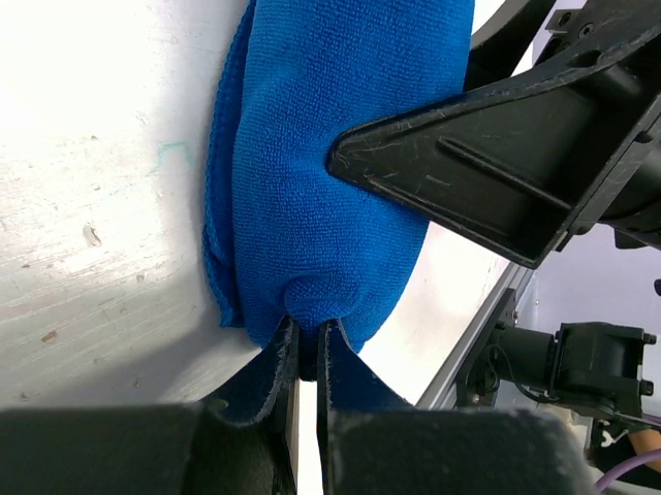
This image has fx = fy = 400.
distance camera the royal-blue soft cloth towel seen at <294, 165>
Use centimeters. Its depth is about 13.0 cm.
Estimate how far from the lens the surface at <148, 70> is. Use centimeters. Maybe 12.0 cm.
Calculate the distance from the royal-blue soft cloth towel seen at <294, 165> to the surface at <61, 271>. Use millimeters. Close to 72 mm.
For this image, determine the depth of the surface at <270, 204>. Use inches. Somewhere near 5.2 in.
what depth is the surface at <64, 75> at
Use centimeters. It's roughly 10.3 cm from the lens.
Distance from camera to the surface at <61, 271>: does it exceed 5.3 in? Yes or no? No.
